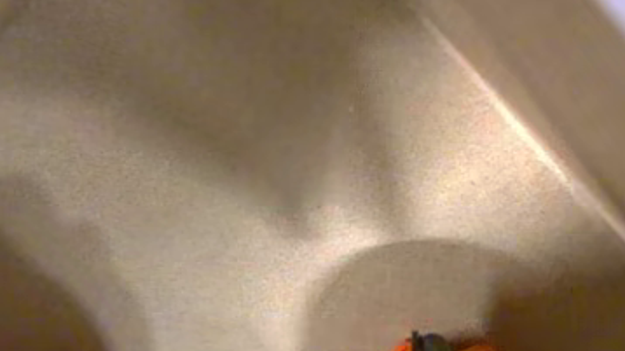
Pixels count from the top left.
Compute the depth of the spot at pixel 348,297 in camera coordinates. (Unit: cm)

Approximately 12 cm

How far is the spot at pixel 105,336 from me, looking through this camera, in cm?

Approximately 13 cm

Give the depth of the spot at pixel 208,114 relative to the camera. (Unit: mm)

Approximately 118 mm

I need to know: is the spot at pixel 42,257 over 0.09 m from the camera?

Yes

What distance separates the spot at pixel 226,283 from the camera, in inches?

Approximately 5 in

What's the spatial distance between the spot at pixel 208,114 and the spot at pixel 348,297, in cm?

Approximately 5 cm

